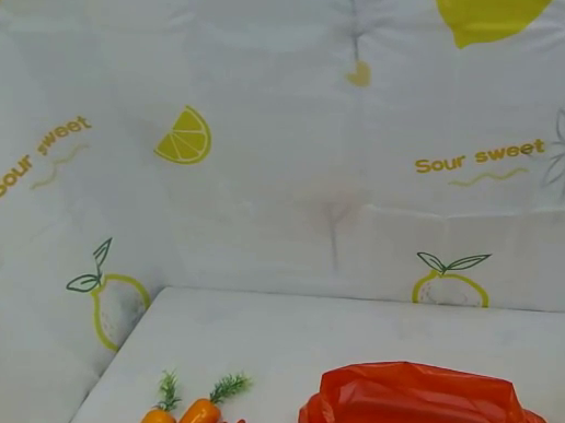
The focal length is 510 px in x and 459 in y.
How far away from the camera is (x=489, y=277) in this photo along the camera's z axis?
2.578 ft

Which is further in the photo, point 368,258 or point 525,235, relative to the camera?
point 368,258

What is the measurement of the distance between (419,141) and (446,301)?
372 millimetres

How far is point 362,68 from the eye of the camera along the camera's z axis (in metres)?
0.594

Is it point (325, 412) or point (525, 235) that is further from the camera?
point (525, 235)

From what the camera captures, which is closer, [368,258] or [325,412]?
[325,412]

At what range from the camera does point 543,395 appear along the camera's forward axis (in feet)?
2.198

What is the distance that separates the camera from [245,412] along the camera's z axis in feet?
2.471

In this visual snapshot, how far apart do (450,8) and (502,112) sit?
0.509 ft

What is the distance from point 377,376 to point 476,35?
471 mm

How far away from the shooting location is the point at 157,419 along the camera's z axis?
0.737 metres

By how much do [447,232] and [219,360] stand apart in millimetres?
410

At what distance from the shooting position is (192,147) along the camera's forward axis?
2.422 feet

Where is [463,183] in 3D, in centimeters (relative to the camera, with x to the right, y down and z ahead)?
(24.3, -4.2, 66.1)

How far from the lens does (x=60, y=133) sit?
759 mm

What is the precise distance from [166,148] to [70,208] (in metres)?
0.173

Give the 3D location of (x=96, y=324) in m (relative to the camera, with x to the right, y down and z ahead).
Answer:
(-0.276, 0.190, 0.869)

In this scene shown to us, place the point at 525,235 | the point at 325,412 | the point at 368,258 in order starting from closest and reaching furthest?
the point at 325,412 → the point at 525,235 → the point at 368,258

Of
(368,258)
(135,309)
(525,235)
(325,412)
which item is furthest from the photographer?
(135,309)

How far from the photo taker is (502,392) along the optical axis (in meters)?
0.604

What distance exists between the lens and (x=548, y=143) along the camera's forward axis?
23.55 inches

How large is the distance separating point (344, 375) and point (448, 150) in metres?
0.344

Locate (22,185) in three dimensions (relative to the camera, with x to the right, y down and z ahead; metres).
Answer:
(-0.327, -0.039, 0.738)
